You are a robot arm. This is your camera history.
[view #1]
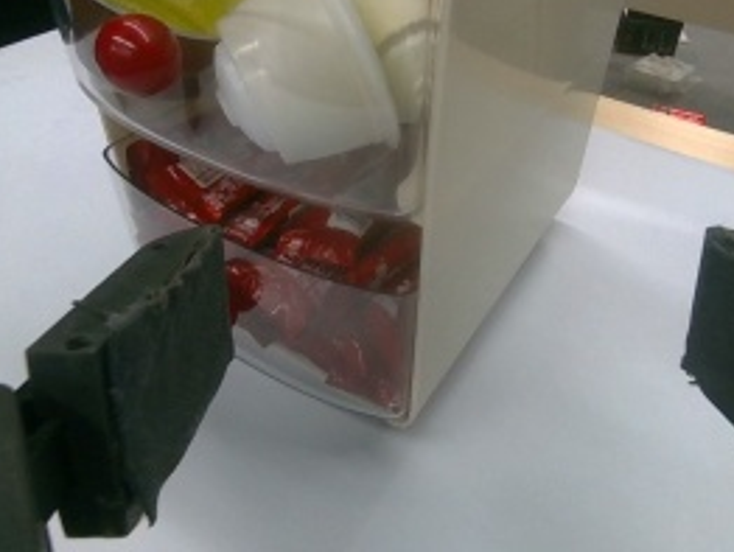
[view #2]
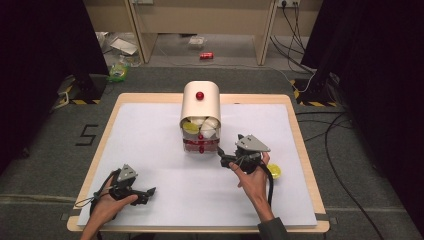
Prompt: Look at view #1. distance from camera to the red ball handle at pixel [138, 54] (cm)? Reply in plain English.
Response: Close to 12.5 centimeters.

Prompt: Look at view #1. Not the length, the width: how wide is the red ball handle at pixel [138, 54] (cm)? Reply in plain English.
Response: Roughly 1.7 centimeters.

